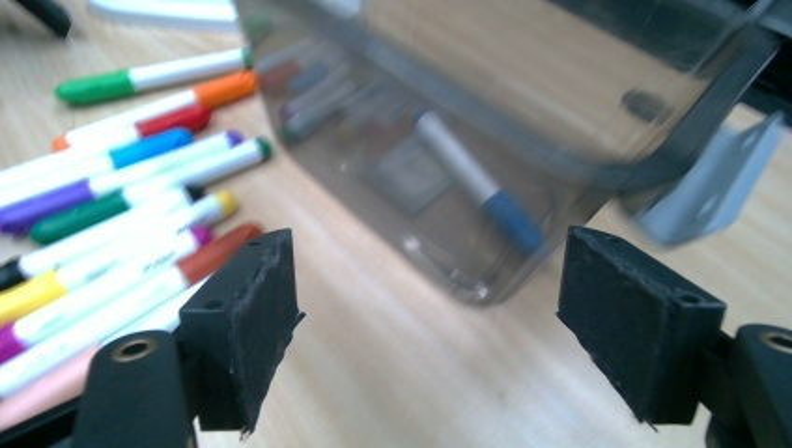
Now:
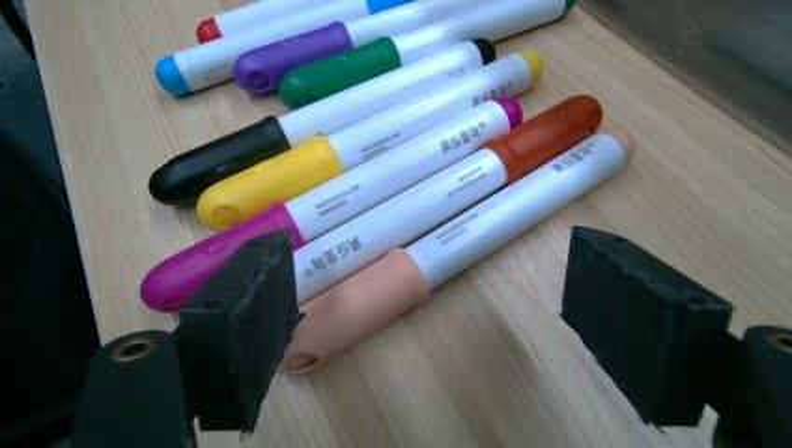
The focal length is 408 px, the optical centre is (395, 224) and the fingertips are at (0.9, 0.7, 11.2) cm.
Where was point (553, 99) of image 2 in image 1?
[233, 225]
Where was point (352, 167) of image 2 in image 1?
[73, 289]
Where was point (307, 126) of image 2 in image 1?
[46, 259]
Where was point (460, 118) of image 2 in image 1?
[165, 244]
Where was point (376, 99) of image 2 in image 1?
[103, 236]
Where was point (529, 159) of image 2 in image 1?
[205, 269]
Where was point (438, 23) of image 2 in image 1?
[164, 174]
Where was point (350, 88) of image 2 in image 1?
[85, 228]
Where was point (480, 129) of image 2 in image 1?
[176, 252]
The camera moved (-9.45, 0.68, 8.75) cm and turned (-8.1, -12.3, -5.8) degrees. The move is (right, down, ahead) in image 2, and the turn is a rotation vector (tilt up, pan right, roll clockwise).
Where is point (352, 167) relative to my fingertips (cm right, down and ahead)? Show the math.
Match in image 1: (73, 289)
Lens distortion: small
Corrected for the turn = (73, 289) rotated by (8.1, 12.3, 5.8) degrees = (196, 202)
Shift in x = 196 − 352 = -156 px
Pixels from centre = 196 − 395 = -199 px
Depth = (focal length × move right − pixels from centre × move ahead) / shift = (408 × (-9.45) − (-199) × 8.75) / (-156) = (-3855.6 − (-1741.25)) / (-156) = -2114.35 / (-156) = 13.6 cm
Right of the camera = (x − centre x) × depth / focal length = (352 − 395) × 13.6 / 408 = -1.4 cm
Down from the camera = (y − centre y) × depth / focal length = (167 − 224) × 13.6 / 408 = -1.9 cm
From the fingertips = (right, down, depth) − fingertips = (-1.4, -1.9, 13.6) − (0.9, 0.7, 11.2) = (-2.3, -2.6, 2.4) cm
Between the fingers? no
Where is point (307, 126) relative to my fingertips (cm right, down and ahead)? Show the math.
Match in image 1: (46, 259)
Lens distortion: small
Corrected for the turn = (46, 259) rotated by (8.1, 12.3, 5.8) degrees = (176, 174)
Shift in x = 176 − 307 = -131 px
Pixels from centre = 176 − 395 = -219 px
Depth = (focal length × move right − pixels from centre × move ahead) / shift = (408 × (-9.45) − (-219) × 8.75) / (-131) = (-3855.6 − (-1916.25)) / (-131) = -1939.35 / (-131) = 14.8 cm
Right of the camera = (x − centre x) × depth / focal length = (307 − 395) × 14.8 / 408 = -3.2 cm
Down from the camera = (y − centre y) × depth / focal length = (126 − 224) × 14.8 / 408 = -3.6 cm
From the fingertips = (right, down, depth) − fingertips = (-3.2, -3.6, 14.8) − (0.9, 0.7, 11.2) = (-4.1, -4.3, 3.6) cm
Between the fingers? no
